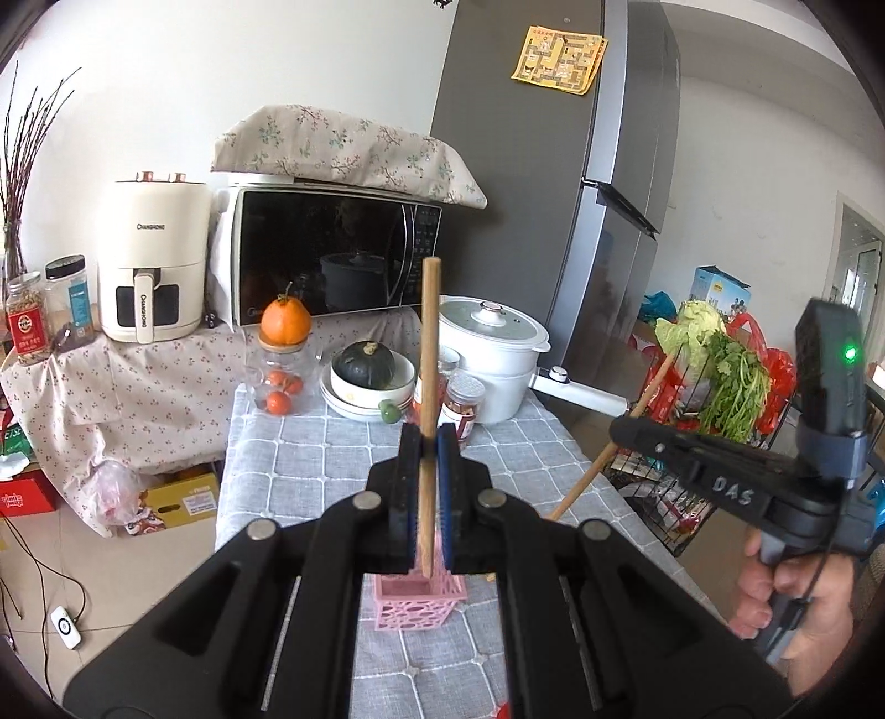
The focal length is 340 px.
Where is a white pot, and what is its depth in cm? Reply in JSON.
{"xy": [499, 343], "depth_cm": 54.1}
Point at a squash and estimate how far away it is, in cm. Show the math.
Pixel: (366, 365)
Opposite edges: (336, 356), (394, 371)
Span in pixels = sqrt((394 - 336)**2 + (371 - 356)**2) = 60 px
True span ~ 10.5 cm
Distance = focal length * true span / span in pixels = 340 * 10.5 / 60 = 59.5 cm
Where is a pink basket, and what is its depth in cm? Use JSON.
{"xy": [410, 600], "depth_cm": 21.9}
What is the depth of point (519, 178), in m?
0.770
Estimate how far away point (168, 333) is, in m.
0.496
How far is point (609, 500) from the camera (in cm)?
47.3
